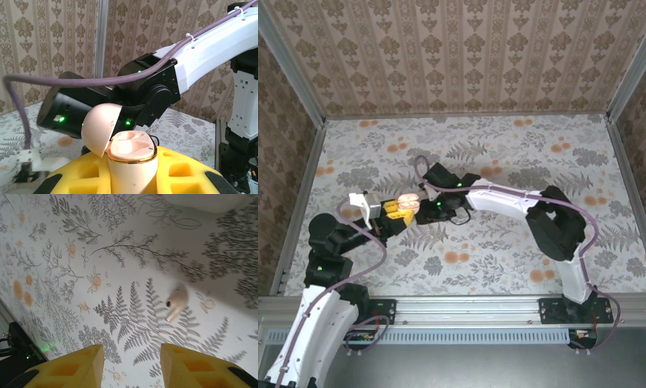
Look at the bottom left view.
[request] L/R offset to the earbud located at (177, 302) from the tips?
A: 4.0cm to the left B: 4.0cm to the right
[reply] B
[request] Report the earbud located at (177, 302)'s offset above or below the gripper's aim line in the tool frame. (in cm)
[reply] 0.4cm up
